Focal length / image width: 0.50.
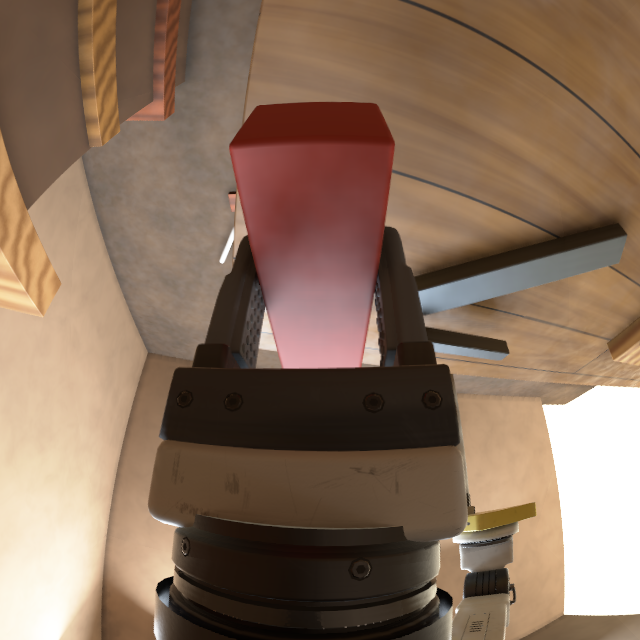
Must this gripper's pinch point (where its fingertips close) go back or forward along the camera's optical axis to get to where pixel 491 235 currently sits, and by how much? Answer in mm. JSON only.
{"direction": "forward", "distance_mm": 103}

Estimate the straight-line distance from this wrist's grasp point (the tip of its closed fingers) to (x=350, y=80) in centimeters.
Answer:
10.8

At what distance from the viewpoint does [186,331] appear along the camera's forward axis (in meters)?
1.810

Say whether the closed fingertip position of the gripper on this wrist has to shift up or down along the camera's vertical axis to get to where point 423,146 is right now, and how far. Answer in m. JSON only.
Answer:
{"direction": "up", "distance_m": 0.081}

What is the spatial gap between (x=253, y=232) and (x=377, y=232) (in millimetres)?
35

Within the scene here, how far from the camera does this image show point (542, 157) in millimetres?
165

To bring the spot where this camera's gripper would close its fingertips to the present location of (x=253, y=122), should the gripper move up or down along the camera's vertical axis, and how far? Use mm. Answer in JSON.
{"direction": "up", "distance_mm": 22}

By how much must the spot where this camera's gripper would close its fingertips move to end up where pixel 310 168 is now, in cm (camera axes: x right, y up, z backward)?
(-0.2, 0.6, 5.6)

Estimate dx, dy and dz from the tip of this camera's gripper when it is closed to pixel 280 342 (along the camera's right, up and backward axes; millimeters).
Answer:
(-17, -41, -9)

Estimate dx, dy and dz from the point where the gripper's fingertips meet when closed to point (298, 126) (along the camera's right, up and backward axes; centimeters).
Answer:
(-0.5, 1.7, 5.8)

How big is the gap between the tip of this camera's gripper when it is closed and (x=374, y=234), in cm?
4.3

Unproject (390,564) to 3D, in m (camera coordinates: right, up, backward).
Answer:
(0.012, -0.040, -0.041)

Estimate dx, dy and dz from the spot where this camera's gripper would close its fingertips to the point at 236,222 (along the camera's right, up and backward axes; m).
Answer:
(-0.065, 0.045, -0.106)

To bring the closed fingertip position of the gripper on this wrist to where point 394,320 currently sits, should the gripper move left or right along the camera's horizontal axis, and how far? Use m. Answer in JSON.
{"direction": "right", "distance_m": 0.022}

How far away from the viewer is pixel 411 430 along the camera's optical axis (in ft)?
0.202

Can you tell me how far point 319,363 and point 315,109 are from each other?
0.359 feet

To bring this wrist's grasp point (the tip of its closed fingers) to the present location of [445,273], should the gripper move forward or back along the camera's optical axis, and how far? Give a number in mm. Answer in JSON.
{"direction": "forward", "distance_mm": 133}

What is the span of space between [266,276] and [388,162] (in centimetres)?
5.4

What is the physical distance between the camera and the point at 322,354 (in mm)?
143

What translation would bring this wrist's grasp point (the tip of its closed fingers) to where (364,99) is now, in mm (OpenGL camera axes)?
(26, 98, -27)
